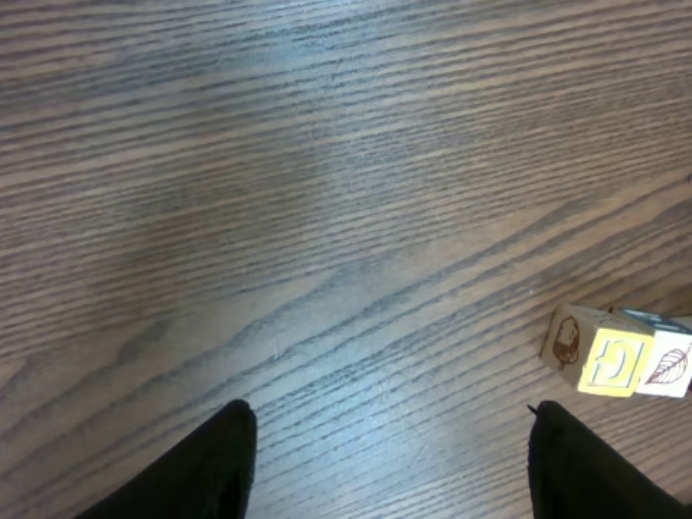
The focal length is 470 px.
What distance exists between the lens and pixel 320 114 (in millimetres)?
176

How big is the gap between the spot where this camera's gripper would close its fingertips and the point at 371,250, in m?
0.10

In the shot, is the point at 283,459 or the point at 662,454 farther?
the point at 662,454

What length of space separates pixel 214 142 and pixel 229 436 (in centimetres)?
11.9

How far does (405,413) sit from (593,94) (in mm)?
163

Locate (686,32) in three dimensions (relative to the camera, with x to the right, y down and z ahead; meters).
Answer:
(0.147, -0.098, 0.188)

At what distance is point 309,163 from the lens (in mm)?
180

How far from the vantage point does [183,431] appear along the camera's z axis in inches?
7.92

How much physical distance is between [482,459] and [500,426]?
0.02 metres

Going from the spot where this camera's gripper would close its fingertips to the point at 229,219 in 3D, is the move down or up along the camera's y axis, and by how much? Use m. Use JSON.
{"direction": "up", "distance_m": 0.049}

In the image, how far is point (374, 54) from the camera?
0.17m

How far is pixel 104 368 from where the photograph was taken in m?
0.19

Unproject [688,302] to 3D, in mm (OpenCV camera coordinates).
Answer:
(175, 22, 224)

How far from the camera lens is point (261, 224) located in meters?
0.18

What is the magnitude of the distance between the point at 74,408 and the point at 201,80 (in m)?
0.14

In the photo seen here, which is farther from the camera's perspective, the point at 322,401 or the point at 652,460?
the point at 652,460

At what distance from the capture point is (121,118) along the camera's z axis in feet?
0.55

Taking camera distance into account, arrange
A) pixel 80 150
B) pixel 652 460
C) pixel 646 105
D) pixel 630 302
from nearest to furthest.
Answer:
pixel 80 150 < pixel 646 105 < pixel 630 302 < pixel 652 460

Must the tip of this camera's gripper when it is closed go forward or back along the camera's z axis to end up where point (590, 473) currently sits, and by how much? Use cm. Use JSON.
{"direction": "back", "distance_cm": 3.3}

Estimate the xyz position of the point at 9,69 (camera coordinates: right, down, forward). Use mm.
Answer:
(-108, -61, 160)

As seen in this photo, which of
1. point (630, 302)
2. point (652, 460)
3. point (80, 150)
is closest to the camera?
point (80, 150)

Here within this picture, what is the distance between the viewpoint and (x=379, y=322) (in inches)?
7.93

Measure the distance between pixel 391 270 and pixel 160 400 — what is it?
0.11 meters

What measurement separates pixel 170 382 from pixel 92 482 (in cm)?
5.4

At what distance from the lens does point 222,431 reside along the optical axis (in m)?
0.08

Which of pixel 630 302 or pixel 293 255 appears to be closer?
pixel 293 255

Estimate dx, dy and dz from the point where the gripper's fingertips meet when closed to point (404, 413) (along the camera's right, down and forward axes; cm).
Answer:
(2.0, 3.7, 12.0)
